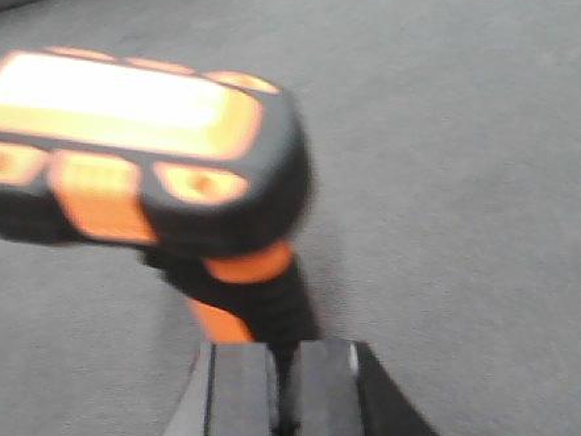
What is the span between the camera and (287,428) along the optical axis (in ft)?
0.35

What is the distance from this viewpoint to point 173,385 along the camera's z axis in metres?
0.33

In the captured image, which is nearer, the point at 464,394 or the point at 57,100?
the point at 57,100

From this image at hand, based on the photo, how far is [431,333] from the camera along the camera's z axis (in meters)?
0.31

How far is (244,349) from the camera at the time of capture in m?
0.11

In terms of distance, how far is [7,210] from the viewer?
18.2cm

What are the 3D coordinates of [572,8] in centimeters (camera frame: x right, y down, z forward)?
(20.0, -14.9, 47.2)

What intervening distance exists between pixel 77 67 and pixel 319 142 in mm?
256

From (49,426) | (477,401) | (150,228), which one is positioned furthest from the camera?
(49,426)

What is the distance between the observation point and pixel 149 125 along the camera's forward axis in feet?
0.61

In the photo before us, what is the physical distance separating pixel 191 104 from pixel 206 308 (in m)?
0.08

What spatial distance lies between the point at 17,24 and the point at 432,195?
577 mm

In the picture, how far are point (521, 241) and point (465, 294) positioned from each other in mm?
43

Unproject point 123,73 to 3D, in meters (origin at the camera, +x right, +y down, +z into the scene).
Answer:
(-0.051, -0.044, 0.199)

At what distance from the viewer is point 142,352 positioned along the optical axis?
13.76 inches

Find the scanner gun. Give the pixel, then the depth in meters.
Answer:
(127, 156), 0.180 meters

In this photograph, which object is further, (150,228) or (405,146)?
(405,146)

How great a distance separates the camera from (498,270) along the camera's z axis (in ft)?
1.07
